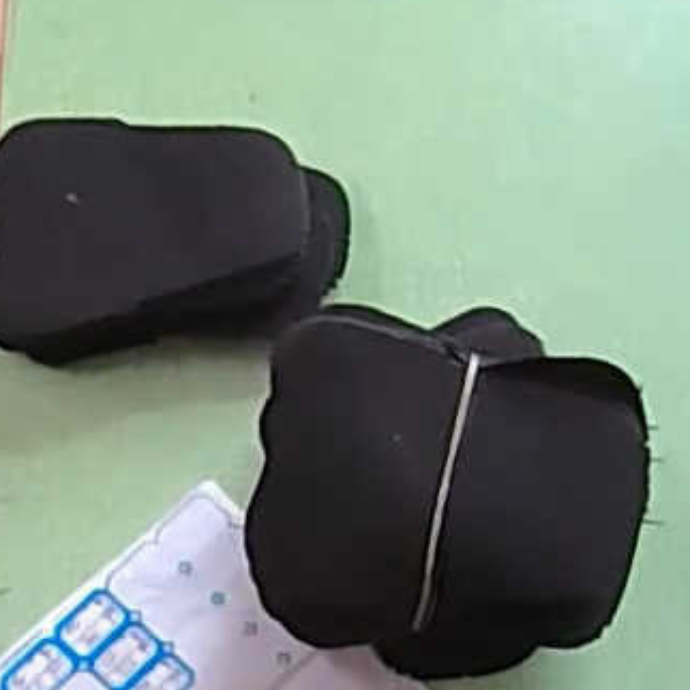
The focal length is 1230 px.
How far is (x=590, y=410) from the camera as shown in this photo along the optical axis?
450mm

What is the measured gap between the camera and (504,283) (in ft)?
1.915

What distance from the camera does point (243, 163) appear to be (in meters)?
0.591

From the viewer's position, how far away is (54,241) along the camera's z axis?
0.572 meters

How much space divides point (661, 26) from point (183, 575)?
374 millimetres

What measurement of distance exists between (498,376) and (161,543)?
169mm

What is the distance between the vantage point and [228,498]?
1.789 feet

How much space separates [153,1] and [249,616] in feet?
1.129

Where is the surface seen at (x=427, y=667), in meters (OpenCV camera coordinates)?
(0.034, 0.132, 0.496)

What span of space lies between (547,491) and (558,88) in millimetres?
266

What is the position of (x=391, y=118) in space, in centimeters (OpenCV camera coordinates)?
(2.4, -11.2, 63.4)

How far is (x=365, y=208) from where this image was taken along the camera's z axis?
612 mm

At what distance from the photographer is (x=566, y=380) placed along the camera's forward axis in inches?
18.00

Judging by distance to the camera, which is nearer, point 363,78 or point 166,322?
point 166,322

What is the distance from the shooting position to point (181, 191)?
0.583 metres

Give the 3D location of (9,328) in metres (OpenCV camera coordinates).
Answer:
(-0.146, -0.006, 0.560)

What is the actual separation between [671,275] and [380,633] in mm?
230

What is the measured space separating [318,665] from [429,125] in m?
0.277

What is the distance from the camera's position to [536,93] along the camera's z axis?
0.633m

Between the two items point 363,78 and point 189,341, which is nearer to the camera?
point 189,341
